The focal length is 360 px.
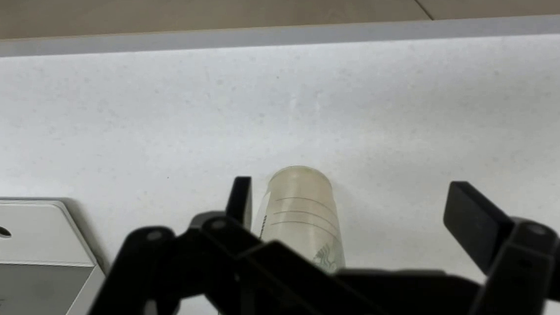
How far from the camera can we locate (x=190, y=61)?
28.7cm

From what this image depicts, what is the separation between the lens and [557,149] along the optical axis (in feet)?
0.998

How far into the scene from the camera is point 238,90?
298mm

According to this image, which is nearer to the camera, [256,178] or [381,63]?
[381,63]

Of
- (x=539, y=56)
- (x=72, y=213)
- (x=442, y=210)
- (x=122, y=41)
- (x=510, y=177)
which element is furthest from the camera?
(x=72, y=213)

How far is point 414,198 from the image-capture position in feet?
1.153

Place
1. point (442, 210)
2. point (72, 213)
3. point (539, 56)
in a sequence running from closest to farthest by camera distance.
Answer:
point (539, 56) → point (442, 210) → point (72, 213)

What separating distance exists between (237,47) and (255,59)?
17 millimetres

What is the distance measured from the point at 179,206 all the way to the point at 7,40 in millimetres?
217

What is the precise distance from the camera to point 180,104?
31.2cm

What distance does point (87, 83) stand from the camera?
308 mm

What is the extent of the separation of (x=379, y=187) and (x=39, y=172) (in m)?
0.345

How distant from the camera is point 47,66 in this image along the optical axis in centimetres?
30.2

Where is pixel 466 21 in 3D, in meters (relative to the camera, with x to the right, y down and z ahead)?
(0.139, -0.102, 0.267)

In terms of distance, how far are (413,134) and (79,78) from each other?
28.7 cm

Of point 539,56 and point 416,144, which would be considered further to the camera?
point 416,144

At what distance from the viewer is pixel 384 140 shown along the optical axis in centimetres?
31.4

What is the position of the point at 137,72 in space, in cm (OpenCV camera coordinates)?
(-11.7, -7.0, 29.8)

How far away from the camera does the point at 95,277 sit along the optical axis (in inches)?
16.86

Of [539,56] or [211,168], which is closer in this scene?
[539,56]

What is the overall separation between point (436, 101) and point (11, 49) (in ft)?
1.169

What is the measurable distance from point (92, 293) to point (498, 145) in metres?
0.451

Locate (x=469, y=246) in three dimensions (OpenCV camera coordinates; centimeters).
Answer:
(7.4, 3.5, 14.1)
